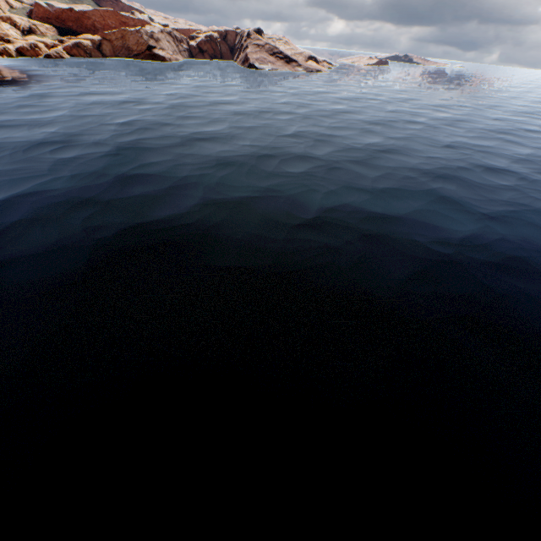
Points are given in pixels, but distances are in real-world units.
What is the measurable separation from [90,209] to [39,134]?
17796mm

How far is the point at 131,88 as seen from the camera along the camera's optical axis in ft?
160

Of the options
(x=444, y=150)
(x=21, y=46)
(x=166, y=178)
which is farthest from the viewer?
(x=21, y=46)

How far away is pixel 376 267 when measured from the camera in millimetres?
14445

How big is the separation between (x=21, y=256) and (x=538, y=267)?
90.5 feet

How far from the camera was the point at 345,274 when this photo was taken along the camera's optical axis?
1384cm

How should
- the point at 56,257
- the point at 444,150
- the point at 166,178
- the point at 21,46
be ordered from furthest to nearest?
the point at 21,46 > the point at 444,150 > the point at 166,178 > the point at 56,257

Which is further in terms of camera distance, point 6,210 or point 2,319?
point 6,210

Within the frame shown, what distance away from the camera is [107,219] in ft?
53.1

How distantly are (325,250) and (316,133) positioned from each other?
80.9ft

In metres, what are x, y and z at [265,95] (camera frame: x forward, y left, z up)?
(52.44, 0.90, 33.84)

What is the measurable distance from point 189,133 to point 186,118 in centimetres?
673

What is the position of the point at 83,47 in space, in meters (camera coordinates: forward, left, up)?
(79.62, 55.12, 65.57)

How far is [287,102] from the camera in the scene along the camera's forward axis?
159ft

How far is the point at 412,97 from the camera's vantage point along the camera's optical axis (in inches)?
2539

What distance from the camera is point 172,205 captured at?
18.0m

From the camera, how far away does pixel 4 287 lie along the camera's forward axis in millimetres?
11656

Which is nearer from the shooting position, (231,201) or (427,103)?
(231,201)

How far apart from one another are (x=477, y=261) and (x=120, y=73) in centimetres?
7799

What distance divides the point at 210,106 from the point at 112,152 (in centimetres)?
2366

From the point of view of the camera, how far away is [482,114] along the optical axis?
53.3 metres

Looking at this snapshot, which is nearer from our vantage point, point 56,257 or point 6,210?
point 56,257

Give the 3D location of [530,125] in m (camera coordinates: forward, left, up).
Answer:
(48.09, -46.22, 25.78)
